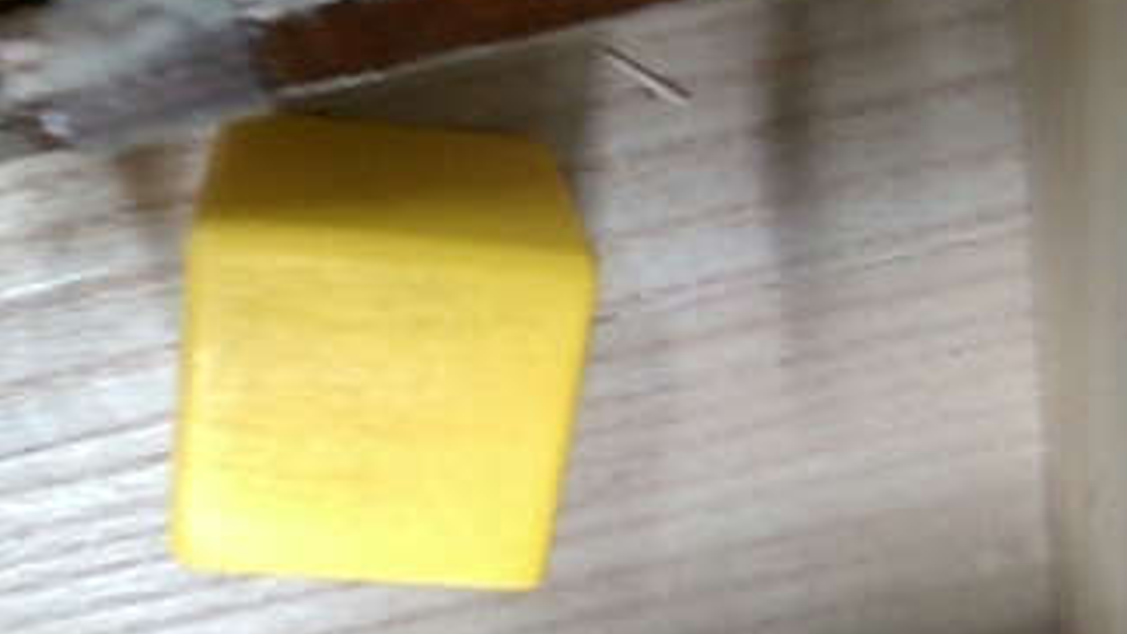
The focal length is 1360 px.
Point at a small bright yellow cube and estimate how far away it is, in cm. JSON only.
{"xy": [390, 281], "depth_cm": 16.5}
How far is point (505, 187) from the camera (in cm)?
18.6
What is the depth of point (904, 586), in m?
0.251
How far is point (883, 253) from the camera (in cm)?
22.3
